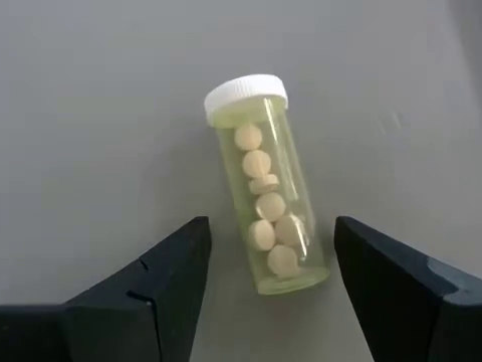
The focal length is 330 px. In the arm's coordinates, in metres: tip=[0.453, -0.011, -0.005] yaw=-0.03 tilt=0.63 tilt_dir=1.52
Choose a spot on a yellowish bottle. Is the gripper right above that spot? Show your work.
Yellowish bottle: pixel (265, 210)
Where the gripper would land: (279, 235)
Gap right in the picture ≈ -0.005 m
Gap up in the picture ≈ 0.006 m
Picture right, in the arm's axes = (cos(yaw), sin(yaw)) = (cos(-0.03), sin(-0.03)) = (1.000, -0.030)
Picture up, in the arm's axes = (-sin(yaw), cos(yaw)) = (0.030, 1.000)
Move = gap right · picture right + gap up · picture up = -0.005 · (1.000, -0.030) + 0.006 · (0.030, 1.000) = (-0.005, 0.006) m
New position = tip + move = (0.453, -0.011) + (-0.005, 0.006) = (0.448, -0.005) m
Distance to move = √((-0.005)² + 0.006²) = 0.008 m
Lined up (within 0.02 m)? 0.008 < 0.02, so yes
